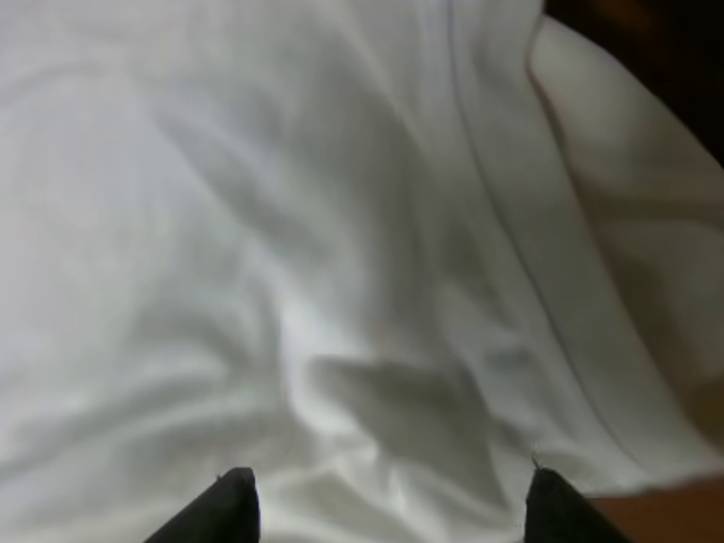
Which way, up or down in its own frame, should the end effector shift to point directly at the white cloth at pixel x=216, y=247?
up
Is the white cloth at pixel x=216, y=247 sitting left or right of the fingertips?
left
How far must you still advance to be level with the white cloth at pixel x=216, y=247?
about 7.1 centimeters
